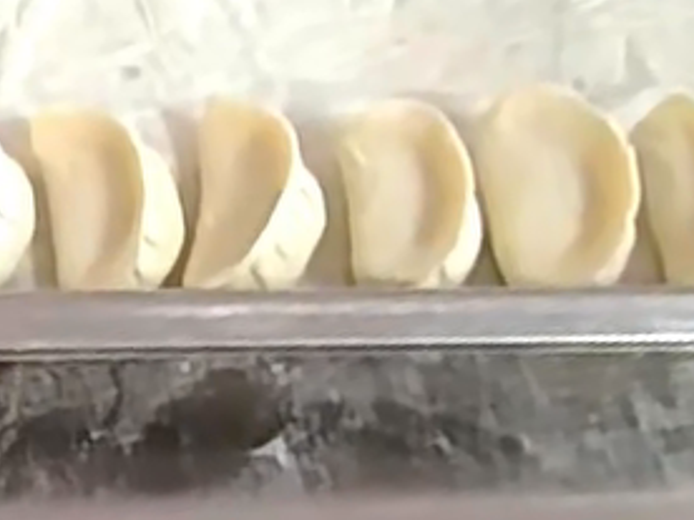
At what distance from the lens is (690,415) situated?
353mm

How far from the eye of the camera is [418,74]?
0.382m

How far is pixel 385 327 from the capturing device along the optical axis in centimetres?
29.6

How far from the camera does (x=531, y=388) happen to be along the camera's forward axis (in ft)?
1.146

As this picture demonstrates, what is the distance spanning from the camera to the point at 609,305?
1.001 ft

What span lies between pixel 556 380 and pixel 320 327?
0.081 meters

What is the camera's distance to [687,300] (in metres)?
0.308

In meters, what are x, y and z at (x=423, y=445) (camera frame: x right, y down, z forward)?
(0.017, 0.042, 0.339)

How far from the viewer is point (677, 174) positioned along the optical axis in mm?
359

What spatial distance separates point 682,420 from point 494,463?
46 mm

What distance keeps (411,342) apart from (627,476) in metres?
0.076

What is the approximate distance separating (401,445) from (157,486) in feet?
0.185

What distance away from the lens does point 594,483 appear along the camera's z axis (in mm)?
343

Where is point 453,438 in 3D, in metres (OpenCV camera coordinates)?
(0.023, 0.040, 0.341)

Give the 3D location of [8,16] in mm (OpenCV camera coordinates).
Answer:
(-87, -63, 366)

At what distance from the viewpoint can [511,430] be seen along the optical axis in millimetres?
344
